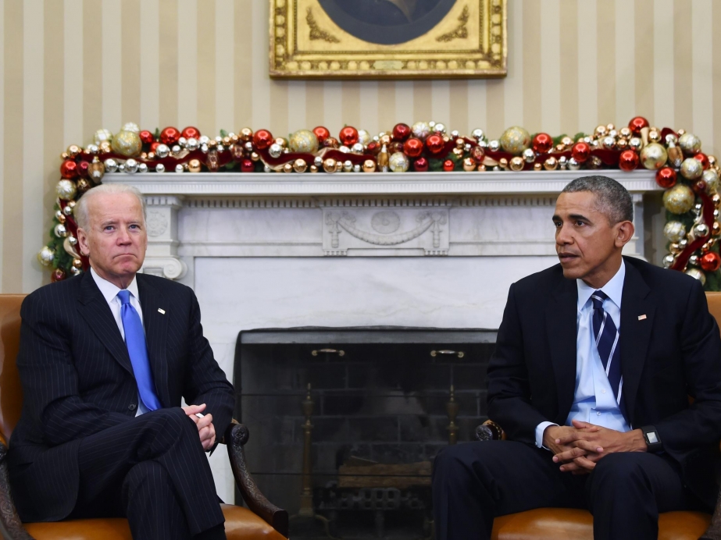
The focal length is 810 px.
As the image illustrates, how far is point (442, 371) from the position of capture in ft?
11.9

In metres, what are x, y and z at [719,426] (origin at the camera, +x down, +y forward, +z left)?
(0.41, 2.10, -0.93)

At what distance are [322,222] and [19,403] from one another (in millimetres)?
1664

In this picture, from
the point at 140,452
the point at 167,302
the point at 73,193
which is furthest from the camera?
the point at 73,193

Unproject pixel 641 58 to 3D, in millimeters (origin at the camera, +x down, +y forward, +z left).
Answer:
(-969, 3704, -1285)

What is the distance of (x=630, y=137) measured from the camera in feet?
11.4

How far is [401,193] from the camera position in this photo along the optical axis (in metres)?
3.53

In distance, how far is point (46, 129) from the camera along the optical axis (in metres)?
3.76

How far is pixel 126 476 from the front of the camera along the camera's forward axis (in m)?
1.98

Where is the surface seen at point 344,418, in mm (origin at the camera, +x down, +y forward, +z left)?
(667, 3625, 70)

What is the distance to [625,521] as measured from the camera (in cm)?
187

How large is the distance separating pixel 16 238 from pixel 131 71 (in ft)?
3.10

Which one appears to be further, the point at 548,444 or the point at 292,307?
the point at 292,307

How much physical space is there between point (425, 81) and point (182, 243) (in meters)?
1.34

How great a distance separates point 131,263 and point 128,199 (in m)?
0.20

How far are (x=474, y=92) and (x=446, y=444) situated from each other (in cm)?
161

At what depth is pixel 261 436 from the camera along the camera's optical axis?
12.0ft

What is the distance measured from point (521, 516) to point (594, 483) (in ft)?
0.68

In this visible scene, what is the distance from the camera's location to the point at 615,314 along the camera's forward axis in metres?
2.32

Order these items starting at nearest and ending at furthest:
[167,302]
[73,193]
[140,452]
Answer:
[140,452]
[167,302]
[73,193]

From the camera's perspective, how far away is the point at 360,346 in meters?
3.61

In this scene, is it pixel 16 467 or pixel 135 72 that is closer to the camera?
pixel 16 467
